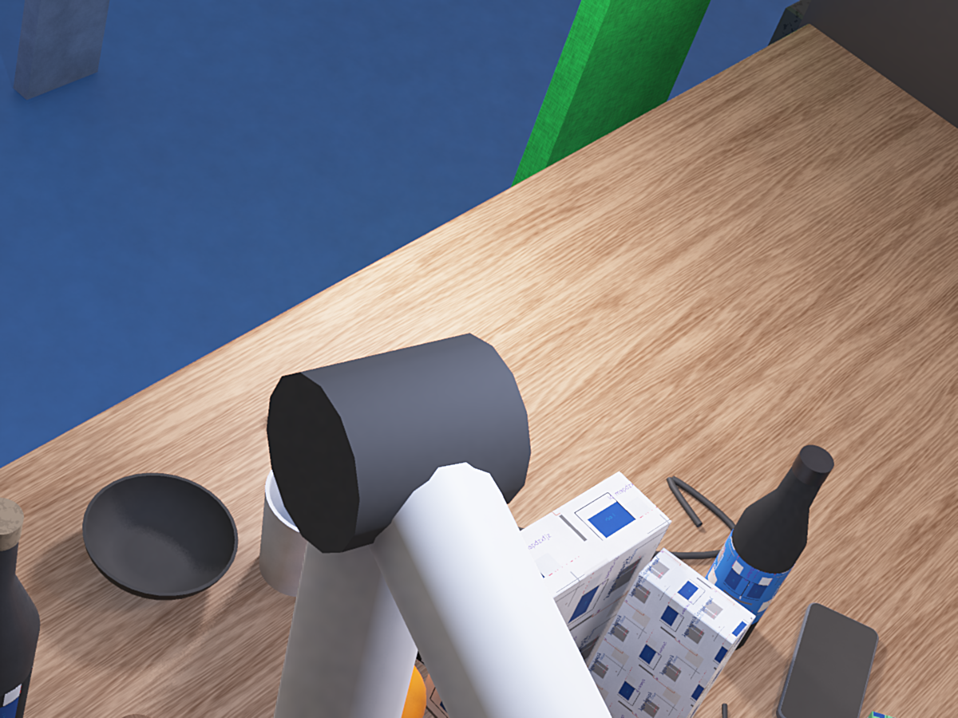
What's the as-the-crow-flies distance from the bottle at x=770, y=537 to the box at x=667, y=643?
The distance is about 0.15 meters.
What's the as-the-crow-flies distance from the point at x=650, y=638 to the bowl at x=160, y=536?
The distance is about 0.42 meters.
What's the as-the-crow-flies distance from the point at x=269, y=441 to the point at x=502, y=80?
The distance is about 2.72 meters.
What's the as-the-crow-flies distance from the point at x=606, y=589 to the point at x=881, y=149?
The distance is about 1.00 meters.
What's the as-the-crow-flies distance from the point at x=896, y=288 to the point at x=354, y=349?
The distance is about 0.66 meters.
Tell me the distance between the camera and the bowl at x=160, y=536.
I'd estimate 1.61 meters.
